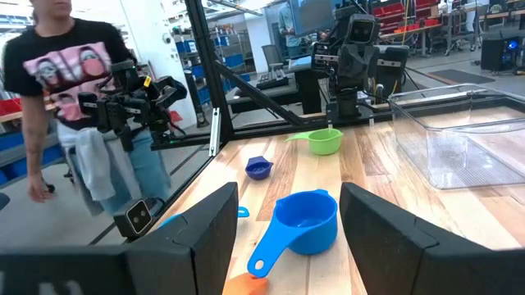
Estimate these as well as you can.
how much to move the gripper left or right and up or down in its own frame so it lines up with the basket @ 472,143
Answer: 0.274 metres to the right, then 0.066 metres down.
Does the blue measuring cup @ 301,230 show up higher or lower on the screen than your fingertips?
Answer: Lower.
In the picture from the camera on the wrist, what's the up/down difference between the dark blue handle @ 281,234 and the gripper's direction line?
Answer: 0.131 metres down.
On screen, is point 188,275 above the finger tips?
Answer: No.
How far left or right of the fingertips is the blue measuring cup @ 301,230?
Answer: 0.025 metres to the right.
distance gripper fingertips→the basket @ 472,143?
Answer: Around 0.377 metres.
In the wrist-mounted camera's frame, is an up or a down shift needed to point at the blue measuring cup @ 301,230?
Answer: Down.
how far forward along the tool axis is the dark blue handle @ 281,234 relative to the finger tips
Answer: Around 0.140 metres.
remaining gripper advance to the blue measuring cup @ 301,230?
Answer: Around 0.140 metres.
